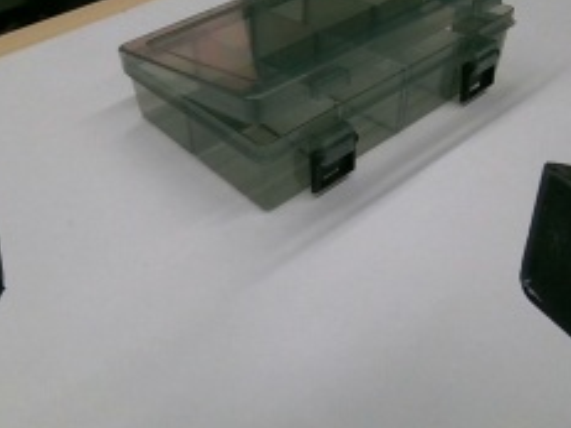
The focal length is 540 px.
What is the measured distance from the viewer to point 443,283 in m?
0.231

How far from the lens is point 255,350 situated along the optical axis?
0.687 ft

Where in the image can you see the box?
(320, 58)

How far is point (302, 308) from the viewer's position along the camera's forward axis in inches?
8.79

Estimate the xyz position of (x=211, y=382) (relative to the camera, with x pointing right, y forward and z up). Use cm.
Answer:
(-2.8, 20.0, -6.2)

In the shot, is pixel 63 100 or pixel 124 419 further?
pixel 63 100

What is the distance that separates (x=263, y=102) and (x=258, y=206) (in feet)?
0.183

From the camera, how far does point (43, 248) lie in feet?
0.823

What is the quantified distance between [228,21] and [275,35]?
0.032 metres

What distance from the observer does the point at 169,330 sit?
0.710 ft

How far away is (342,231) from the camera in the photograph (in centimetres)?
25.4

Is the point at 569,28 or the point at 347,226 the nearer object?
the point at 347,226

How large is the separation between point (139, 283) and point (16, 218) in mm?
87

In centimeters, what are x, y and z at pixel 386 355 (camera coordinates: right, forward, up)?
(3.7, 20.8, -5.2)

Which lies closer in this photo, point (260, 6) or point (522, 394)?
point (522, 394)

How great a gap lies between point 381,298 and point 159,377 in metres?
0.094

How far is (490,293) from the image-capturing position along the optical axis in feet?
0.742

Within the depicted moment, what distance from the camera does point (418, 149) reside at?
296 millimetres
